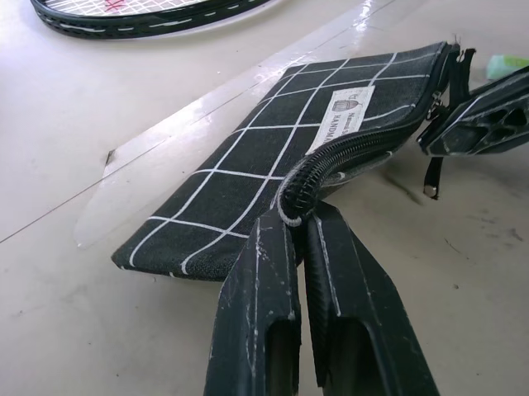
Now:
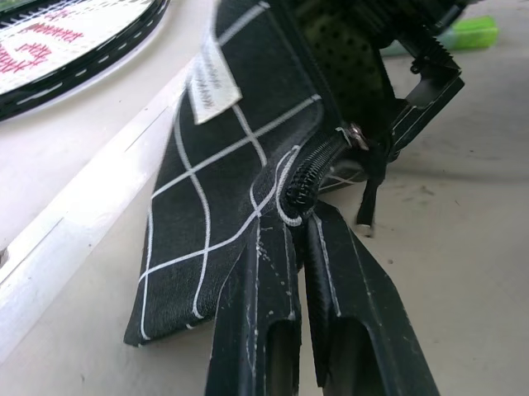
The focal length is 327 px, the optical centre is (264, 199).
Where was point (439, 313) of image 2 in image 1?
[487, 347]
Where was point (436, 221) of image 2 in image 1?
[514, 264]
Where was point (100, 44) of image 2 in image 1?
out of view
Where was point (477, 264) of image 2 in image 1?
out of view
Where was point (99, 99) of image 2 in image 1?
[219, 43]
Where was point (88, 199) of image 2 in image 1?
[190, 131]
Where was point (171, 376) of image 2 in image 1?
hidden
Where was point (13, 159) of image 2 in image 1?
[134, 75]
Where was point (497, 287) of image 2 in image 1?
out of view
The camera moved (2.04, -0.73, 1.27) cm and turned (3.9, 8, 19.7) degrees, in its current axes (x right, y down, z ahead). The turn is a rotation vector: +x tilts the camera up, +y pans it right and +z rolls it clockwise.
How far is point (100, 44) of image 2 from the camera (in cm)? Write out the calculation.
In image 1: out of view, so can't triangulate
Depth by eye: about 31.7 cm
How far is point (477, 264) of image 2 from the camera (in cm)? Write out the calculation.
In image 1: out of view, so can't triangulate
Depth by eye: about 14.5 cm
